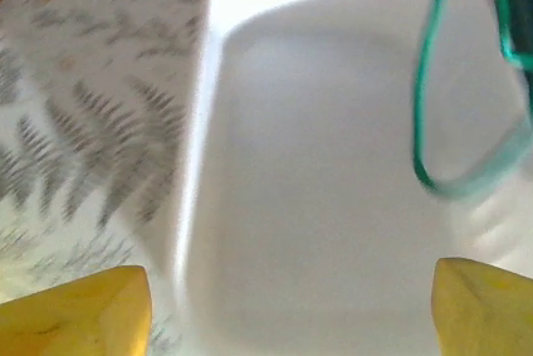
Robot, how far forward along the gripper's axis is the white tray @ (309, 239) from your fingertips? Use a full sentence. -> The fingertips would draw level with the white tray @ (309, 239) after a forward move of 12.9 cm.
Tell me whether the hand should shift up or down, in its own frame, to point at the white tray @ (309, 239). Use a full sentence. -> In the gripper's frame, pointing straight at the white tray @ (309, 239) requires the gripper to move down.
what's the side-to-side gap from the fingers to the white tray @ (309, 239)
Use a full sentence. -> Compared with the fingertips, the white tray @ (309, 239) sits off to the side by 1.2 cm to the right.
